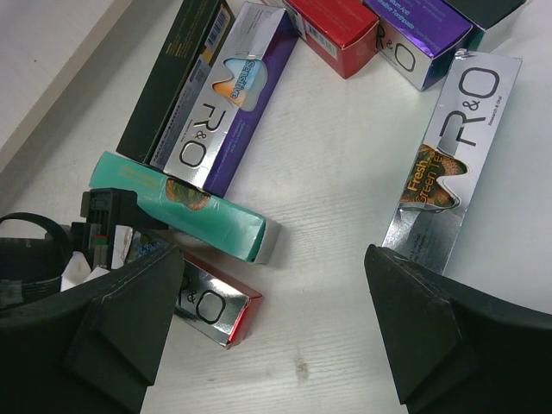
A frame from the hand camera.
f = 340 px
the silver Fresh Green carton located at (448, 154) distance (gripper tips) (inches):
6.8
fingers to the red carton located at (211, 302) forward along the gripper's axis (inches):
1.5
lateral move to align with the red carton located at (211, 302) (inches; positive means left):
1.9
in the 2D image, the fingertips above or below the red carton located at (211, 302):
above
